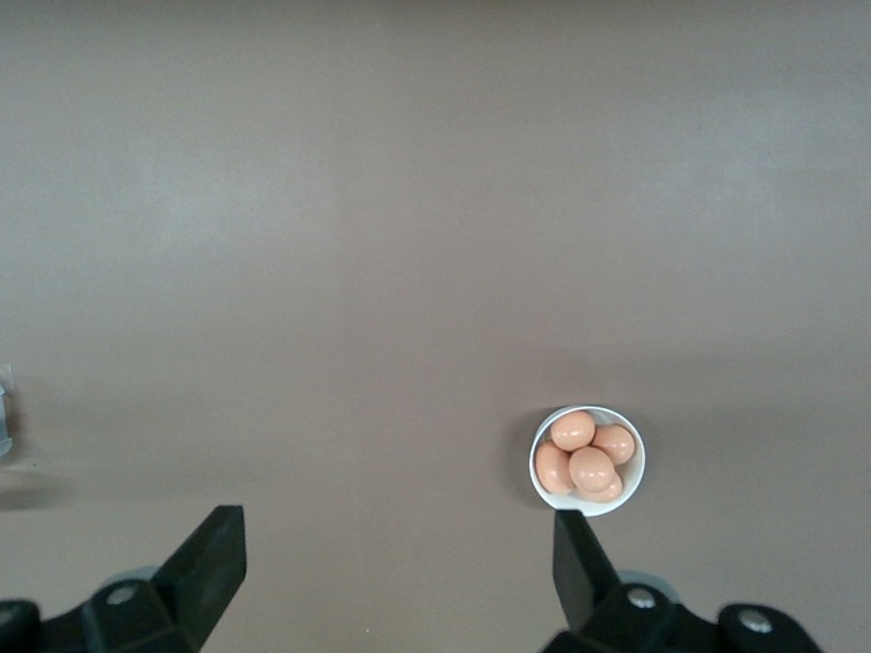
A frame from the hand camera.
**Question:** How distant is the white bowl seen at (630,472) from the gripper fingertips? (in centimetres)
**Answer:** 44.2 centimetres away.

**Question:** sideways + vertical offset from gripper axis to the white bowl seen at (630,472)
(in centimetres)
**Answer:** Move 21.3 centimetres right and 13.3 centimetres down.

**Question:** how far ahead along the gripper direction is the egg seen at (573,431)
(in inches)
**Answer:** 14.1 inches ahead.

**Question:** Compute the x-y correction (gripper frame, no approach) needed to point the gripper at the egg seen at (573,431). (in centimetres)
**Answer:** Go 15.0 centimetres right and 8.7 centimetres down.

